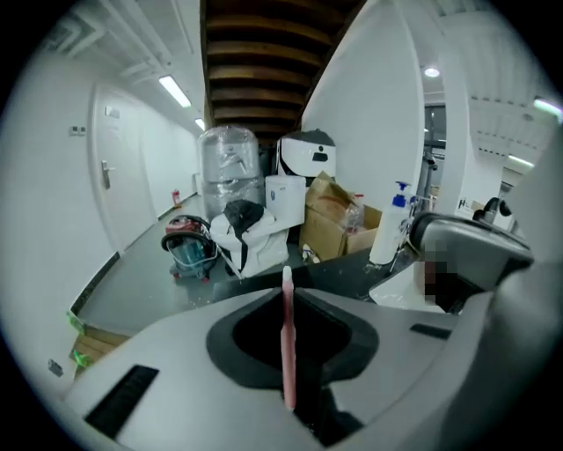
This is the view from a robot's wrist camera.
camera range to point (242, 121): 154.3 cm
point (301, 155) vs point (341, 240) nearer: Point (341, 240)
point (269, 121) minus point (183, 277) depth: 78.2 cm
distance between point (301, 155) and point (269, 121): 115.1 cm
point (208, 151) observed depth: 85.9 cm
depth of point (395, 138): 65.4 cm
